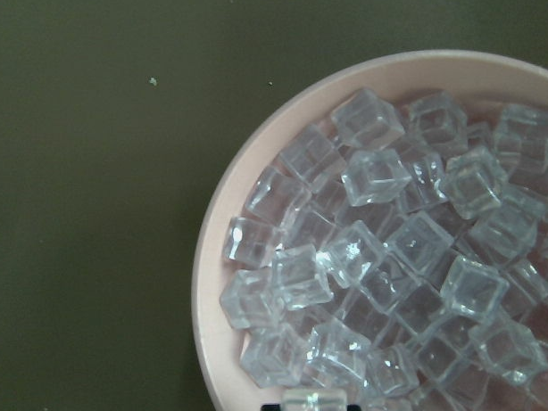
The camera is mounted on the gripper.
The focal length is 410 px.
Between the spot at pixel x=67, y=284 and the spot at pixel x=431, y=292, the object deeper in the scene is the spot at pixel x=67, y=284.
The spot at pixel x=192, y=24 appears at a camera distance of 295 mm.
The photo places the spot at pixel x=530, y=34 at a depth of 265 mm.
From the lens, the spot at pixel x=275, y=156 is about 196 mm away.
From where the picture was taken, the spot at pixel x=29, y=284 is about 287 mm away.
From where the picture was taken, the spot at pixel x=535, y=347 is about 194 mm away.
